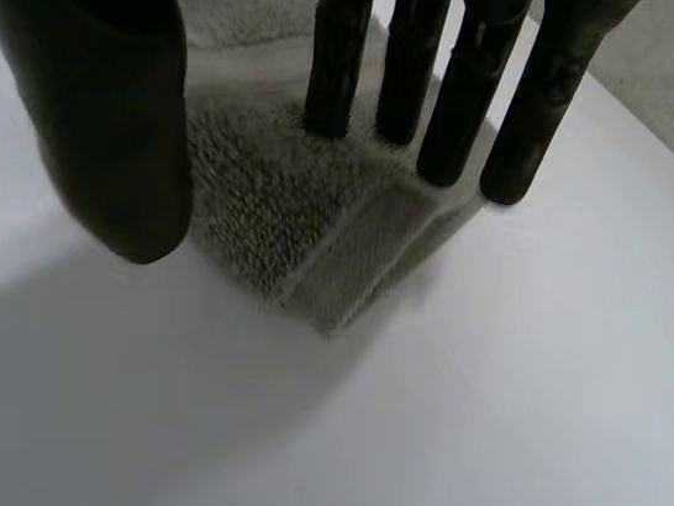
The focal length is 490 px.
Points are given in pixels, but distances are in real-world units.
From the spot at (663, 54) to the spot at (673, 101) it is 55 millimetres.
Seen from the camera, the spot at (622, 126) lies at a depth of 529 millimetres.
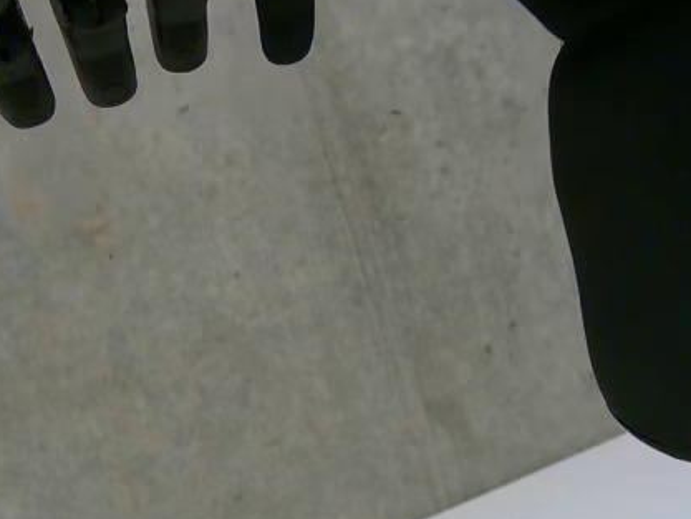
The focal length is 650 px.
From the spot at (239, 168) to the spot at (549, 470) it is 473 millimetres.
Seen from the camera, the spot at (78, 193) lies at a depth of 614 millimetres.
